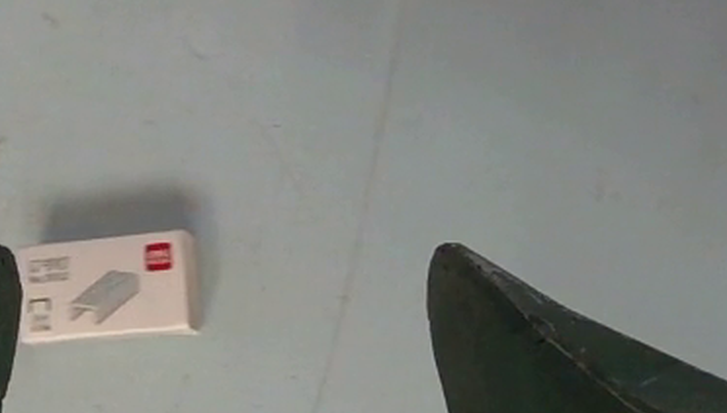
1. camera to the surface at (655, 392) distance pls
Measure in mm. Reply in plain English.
Close to 89 mm.
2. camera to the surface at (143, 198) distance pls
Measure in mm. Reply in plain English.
Close to 270 mm.
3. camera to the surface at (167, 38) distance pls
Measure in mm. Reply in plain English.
Close to 277 mm.
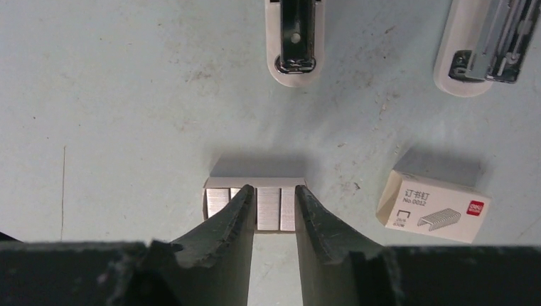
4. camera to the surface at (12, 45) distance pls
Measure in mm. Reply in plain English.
Close to 149 mm.
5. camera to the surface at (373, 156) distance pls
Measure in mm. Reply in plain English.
Close to 172 mm.
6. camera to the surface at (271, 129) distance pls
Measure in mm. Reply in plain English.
Close to 166 mm.
